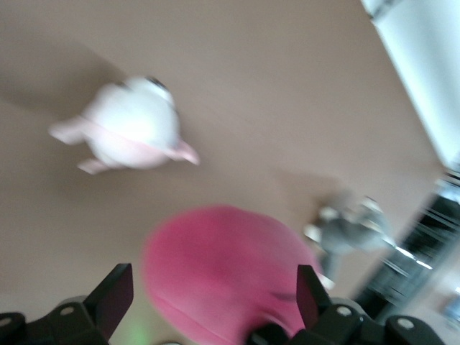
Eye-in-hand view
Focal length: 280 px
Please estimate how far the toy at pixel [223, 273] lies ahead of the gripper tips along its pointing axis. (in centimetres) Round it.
3 cm

